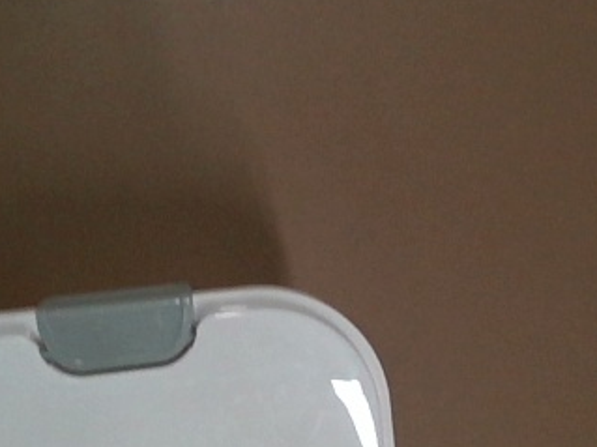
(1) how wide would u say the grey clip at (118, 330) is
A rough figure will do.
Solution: 3 cm
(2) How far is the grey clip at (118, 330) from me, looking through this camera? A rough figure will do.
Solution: 30 cm
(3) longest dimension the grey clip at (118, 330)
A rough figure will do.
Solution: 6 cm
